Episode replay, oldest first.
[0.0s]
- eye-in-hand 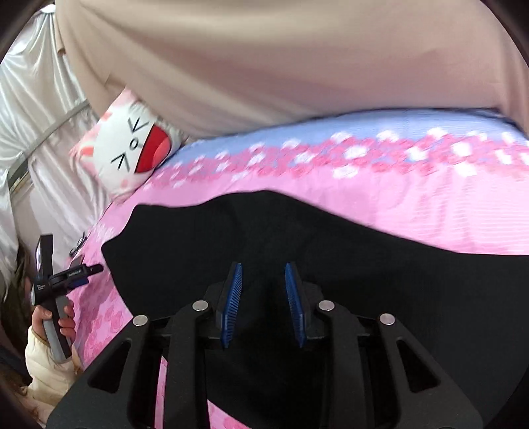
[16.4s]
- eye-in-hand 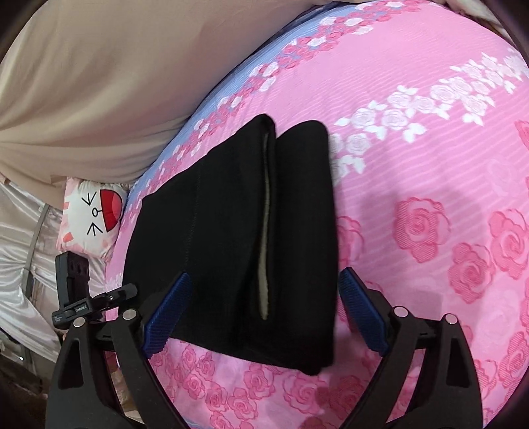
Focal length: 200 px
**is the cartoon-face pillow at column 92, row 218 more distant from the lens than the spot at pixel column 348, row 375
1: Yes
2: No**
1

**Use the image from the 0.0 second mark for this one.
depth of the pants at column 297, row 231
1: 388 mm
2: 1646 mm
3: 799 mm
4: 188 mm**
4

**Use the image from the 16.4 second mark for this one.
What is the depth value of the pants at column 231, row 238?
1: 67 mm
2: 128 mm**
2

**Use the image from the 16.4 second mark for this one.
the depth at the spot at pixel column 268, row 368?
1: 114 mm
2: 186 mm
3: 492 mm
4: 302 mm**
1

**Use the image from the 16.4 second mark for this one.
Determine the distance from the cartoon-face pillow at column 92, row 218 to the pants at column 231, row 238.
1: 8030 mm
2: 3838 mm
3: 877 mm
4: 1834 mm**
3

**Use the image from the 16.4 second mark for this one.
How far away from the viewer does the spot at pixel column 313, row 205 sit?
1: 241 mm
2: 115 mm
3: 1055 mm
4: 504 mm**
2

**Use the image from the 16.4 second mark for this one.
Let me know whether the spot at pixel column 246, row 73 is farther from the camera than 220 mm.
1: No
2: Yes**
2

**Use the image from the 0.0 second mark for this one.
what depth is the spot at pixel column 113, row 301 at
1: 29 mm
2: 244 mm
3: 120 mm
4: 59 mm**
2

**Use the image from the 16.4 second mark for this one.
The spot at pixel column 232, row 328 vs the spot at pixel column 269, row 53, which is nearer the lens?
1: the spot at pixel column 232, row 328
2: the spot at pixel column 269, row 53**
1

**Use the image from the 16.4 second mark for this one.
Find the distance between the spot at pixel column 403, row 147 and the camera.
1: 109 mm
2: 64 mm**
1

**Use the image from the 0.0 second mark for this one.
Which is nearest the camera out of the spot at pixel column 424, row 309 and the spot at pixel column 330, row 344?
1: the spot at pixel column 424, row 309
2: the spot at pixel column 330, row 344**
2

